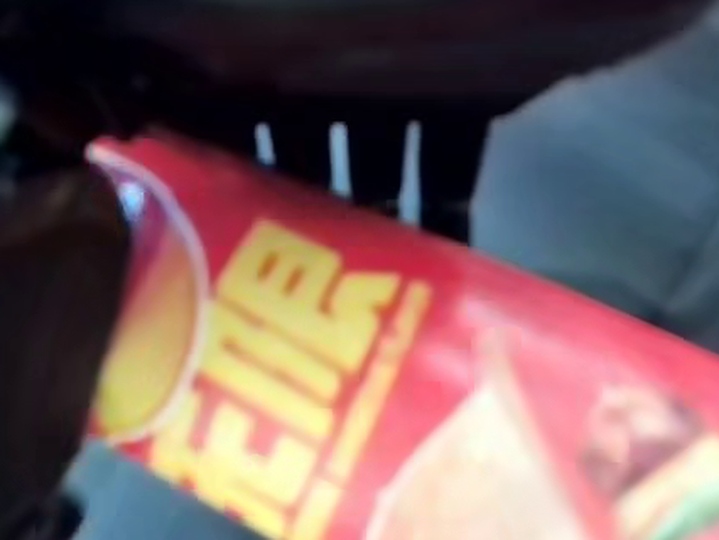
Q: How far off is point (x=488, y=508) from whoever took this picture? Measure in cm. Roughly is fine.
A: 8 cm.
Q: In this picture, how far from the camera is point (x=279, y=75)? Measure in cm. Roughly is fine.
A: 6 cm.
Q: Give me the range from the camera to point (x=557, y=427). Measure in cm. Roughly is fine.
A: 8 cm.
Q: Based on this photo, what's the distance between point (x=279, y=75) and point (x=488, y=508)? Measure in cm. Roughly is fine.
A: 7 cm.
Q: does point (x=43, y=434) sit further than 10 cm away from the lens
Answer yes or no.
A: No.
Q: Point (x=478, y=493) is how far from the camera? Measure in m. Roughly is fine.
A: 0.08 m.
